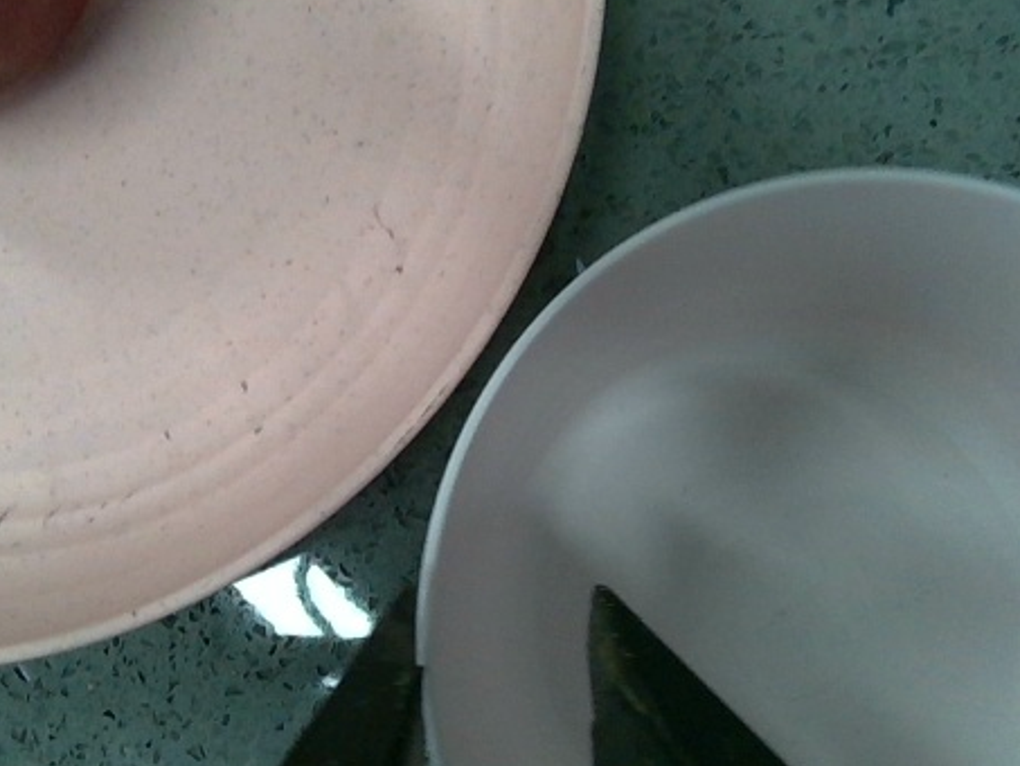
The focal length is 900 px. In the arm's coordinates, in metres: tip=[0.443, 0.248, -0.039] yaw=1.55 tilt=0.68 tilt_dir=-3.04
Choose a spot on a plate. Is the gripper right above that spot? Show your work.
Plate: at (46, 357)
Where the gripper would land: (484, 587)
Gap right in the picture ~ -0.080 m
Gap up in the picture ~ 0.039 m
Picture right, in the arm's axes = (cos(yaw), sin(yaw)) = (cos(1.55), sin(1.55)) = (0.021, 1.000)
Picture up, in the arm's axes = (-sin(yaw), cos(yaw)) = (-1.000, 0.021)
Move = gap right * picture right + gap up * picture up = -0.080 * (0.021, 1.000) + 0.039 * (-1.000, 0.021) = (-0.041, -0.079) m
Target = tip + move = (0.443, 0.248) + (-0.041, -0.079) = (0.402, 0.169) m
Distance to move = sqrt((-0.041)**2 + (-0.079)**2) = 0.089 m
Lined up (within 0.02 m)? 0.089 >= 0.02, so no
